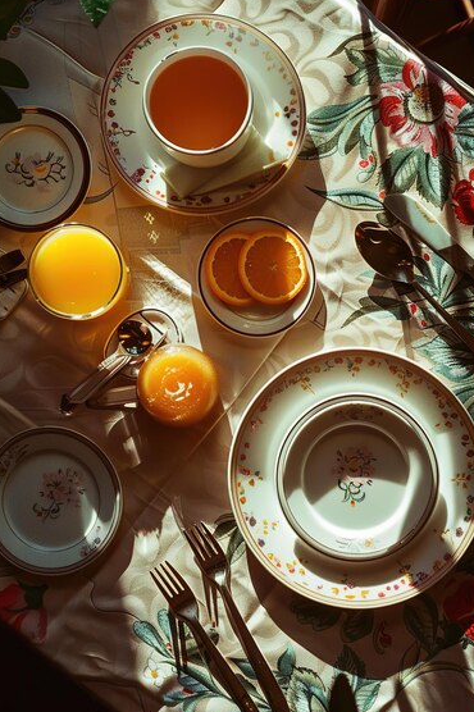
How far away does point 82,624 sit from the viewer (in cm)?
110

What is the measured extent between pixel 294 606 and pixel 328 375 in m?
0.31

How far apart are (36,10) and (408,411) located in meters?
0.77

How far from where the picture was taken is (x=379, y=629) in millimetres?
1070

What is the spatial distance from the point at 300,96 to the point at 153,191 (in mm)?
240

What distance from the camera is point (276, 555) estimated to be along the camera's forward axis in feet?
3.53

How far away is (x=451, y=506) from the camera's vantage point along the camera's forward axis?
3.48 ft

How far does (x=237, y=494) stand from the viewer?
1.09 metres

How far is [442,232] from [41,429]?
605mm

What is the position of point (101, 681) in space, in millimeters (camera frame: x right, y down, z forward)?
(-178, 430, 1085)

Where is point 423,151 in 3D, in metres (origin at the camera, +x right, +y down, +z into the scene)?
(0.25, -0.28, 1.13)

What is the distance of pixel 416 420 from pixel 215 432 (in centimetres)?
27

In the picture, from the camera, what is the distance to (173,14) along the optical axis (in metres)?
1.18

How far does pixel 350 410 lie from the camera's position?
1.08 meters

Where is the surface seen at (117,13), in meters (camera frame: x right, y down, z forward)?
(-0.17, -0.49, 1.19)

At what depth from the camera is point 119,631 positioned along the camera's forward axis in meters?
1.10

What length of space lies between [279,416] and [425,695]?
1.32 ft

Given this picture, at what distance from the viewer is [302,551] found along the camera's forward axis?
108cm
